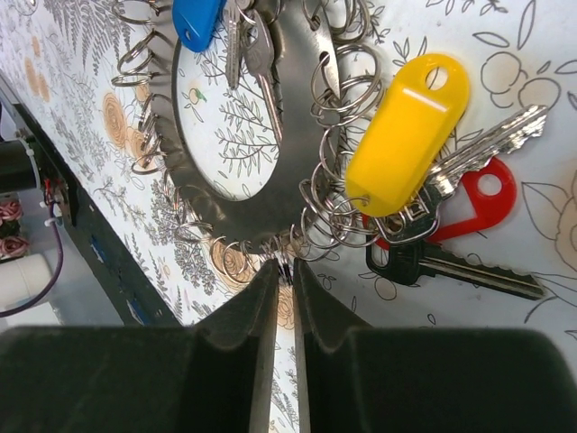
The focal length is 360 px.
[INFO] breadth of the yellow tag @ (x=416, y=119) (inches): 0.8
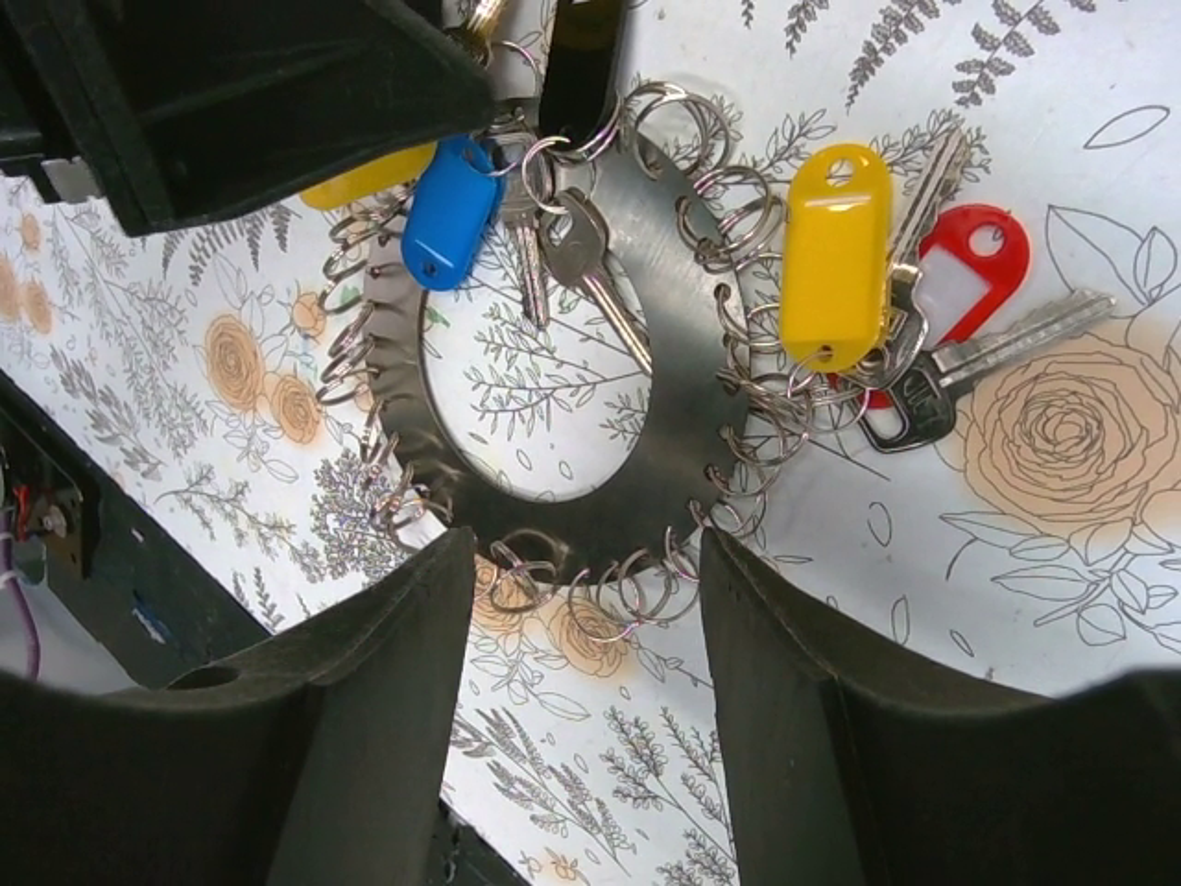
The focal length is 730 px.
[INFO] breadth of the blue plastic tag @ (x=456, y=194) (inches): 0.9
